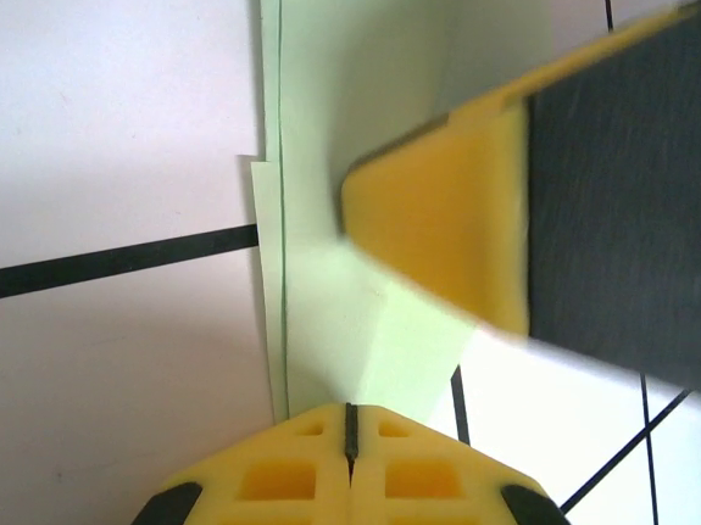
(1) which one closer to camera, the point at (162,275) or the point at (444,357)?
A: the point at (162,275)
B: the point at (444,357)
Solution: A
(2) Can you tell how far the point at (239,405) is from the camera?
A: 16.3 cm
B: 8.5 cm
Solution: B
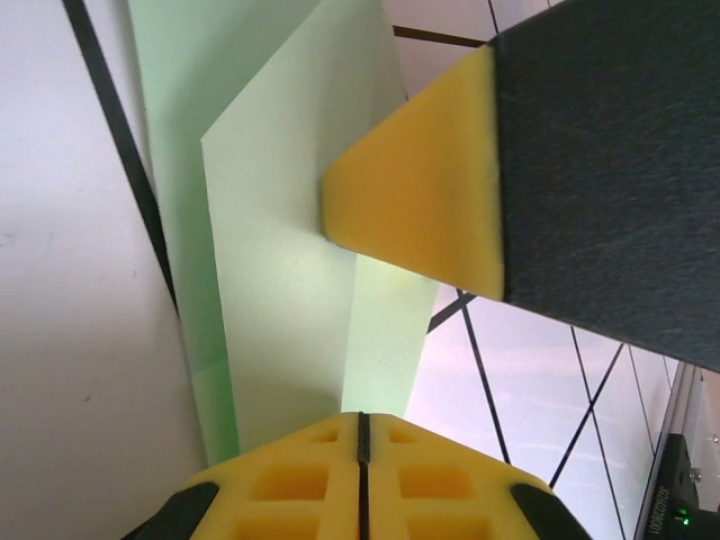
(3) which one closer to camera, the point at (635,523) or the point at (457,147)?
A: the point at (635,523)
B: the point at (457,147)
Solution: B
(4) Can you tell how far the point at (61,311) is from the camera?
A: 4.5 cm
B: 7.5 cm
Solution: B
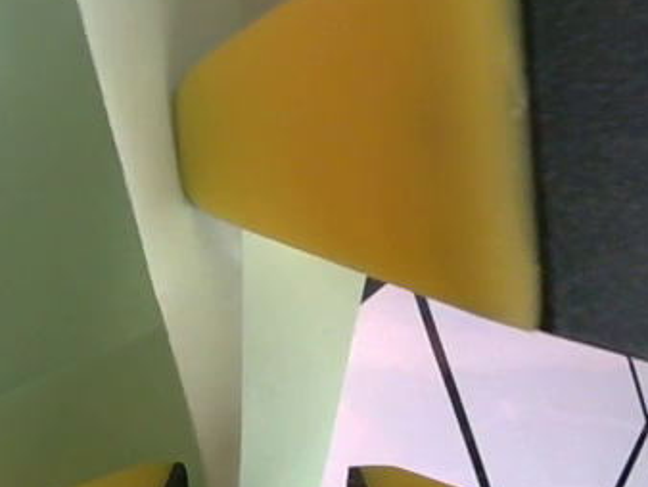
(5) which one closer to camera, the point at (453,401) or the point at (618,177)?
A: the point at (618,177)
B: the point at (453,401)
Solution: A
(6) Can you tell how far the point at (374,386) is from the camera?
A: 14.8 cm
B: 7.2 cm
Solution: A
